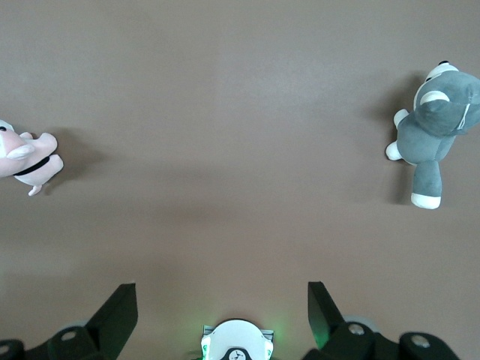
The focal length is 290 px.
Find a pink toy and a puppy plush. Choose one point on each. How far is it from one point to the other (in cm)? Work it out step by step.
Pink toy: at (25, 157), depth ~ 55.5 cm
Puppy plush: at (445, 112), depth ~ 49.4 cm
Offset in the image plane ~ 77.1 cm
Depth offset = 55.5 - 49.4 = 6.1 cm
Total distance = sqrt(offset in the image plane**2 + depth offset**2) = sqrt(77.1**2 + 6.1**2) = 77.3 cm
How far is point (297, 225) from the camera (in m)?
0.69
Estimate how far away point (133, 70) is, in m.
0.63
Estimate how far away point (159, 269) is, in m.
0.72
